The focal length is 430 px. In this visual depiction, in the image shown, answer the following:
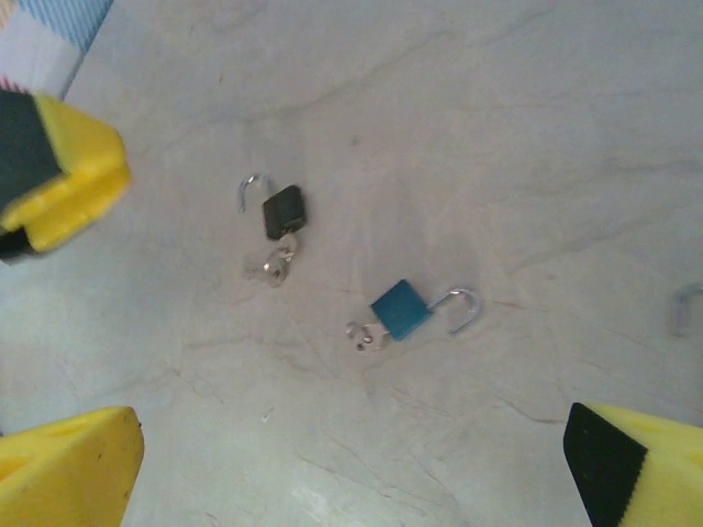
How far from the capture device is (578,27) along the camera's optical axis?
0.772 feet

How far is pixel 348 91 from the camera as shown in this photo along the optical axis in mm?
309

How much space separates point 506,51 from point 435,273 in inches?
5.54

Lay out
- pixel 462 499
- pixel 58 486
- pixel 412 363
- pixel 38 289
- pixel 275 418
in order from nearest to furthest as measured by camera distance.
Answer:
pixel 58 486 < pixel 462 499 < pixel 412 363 < pixel 275 418 < pixel 38 289

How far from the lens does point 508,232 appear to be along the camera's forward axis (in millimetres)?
223

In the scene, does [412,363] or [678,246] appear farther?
[412,363]

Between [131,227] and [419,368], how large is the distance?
1.008 feet

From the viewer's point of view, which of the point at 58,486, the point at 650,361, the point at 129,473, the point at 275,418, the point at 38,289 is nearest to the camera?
the point at 58,486

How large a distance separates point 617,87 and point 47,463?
26.5cm

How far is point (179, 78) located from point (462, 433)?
0.416m

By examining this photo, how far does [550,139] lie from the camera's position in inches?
8.87

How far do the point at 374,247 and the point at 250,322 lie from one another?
10.0cm

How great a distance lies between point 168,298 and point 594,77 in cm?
32.2

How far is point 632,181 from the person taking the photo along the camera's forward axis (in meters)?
0.200

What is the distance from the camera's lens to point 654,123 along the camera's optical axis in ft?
0.665

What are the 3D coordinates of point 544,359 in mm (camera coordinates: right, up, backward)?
(91, -44, -198)

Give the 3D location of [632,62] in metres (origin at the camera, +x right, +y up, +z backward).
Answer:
(0.144, 0.103, -0.216)

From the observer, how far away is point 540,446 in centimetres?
18.9

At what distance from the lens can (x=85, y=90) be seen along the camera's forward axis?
1.771ft

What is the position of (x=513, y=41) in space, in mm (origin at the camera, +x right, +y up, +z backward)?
(99, 133, -253)

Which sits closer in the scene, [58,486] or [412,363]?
[58,486]

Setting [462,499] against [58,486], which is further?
[462,499]

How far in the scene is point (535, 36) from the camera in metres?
0.247
